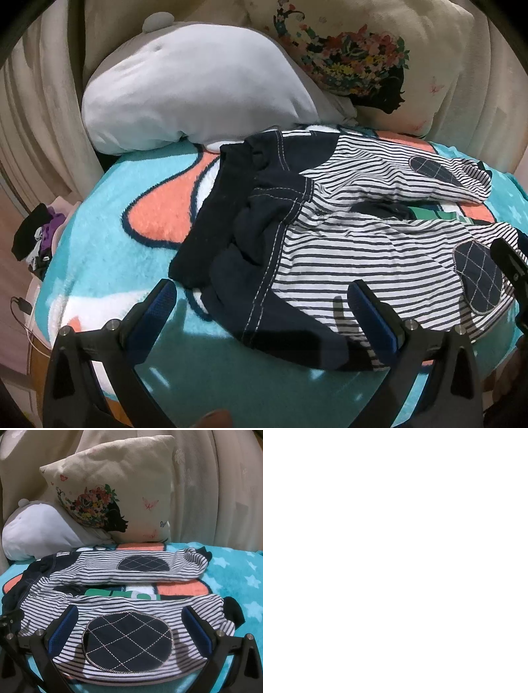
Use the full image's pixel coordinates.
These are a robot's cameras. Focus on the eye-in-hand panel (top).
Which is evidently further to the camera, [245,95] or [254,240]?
[245,95]

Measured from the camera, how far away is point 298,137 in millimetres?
240

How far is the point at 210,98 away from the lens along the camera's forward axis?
20.4 centimetres

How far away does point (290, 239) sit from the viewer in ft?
0.497

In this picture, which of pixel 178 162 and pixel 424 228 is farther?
pixel 178 162

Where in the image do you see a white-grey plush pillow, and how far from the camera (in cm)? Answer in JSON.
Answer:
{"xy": [198, 86], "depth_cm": 19.1}

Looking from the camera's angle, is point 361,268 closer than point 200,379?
No

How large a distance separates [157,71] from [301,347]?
31.1 cm

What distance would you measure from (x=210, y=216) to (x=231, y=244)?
0.029 m

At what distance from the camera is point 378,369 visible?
0.090 m

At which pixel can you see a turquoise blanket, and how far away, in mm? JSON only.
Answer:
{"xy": [108, 260], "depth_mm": 151}

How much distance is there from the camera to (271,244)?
0.142 metres

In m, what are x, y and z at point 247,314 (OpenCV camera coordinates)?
(-0.009, 0.056, 0.111)

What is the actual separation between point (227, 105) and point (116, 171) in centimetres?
20.0

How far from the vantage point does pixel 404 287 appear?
123 mm

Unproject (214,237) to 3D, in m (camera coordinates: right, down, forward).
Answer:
(-0.034, 0.012, 0.141)

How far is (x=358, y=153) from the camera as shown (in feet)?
0.749

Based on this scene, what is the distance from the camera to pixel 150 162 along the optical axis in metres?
0.257

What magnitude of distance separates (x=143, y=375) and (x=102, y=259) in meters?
0.119
